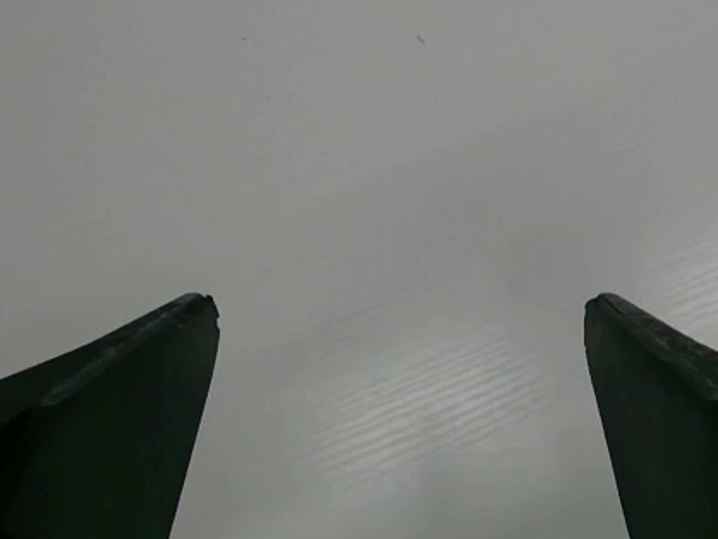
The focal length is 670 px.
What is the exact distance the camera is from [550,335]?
31.5 centimetres

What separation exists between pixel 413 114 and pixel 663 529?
0.291 meters

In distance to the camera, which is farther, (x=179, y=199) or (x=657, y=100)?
(x=179, y=199)

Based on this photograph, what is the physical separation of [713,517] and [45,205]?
39.4 cm

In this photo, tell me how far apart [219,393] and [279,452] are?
0.043 meters

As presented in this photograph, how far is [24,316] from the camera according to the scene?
15.06 inches

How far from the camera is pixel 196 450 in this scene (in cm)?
34.1

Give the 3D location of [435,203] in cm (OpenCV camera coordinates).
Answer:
(4.0, -3.4, 34.6)

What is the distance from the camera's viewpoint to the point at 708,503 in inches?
3.28

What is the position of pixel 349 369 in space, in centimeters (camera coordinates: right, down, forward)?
(-0.4, 4.9, 33.4)

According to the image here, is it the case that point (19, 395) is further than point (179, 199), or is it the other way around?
point (179, 199)

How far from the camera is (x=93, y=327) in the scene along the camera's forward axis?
0.371m

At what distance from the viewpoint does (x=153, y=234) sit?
1.242 ft

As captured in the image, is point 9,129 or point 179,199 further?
point 9,129

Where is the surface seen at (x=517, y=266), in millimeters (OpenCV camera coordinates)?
(79, -1, 328)

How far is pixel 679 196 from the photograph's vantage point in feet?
1.043

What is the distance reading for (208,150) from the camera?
38.5 cm

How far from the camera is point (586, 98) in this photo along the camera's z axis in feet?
1.123

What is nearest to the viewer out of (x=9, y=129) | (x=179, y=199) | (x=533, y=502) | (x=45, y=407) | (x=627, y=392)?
(x=45, y=407)

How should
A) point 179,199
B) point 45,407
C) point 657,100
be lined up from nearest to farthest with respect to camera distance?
point 45,407 < point 657,100 < point 179,199

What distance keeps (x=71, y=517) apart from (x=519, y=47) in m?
0.331

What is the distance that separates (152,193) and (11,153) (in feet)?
0.326

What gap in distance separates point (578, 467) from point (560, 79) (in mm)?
198
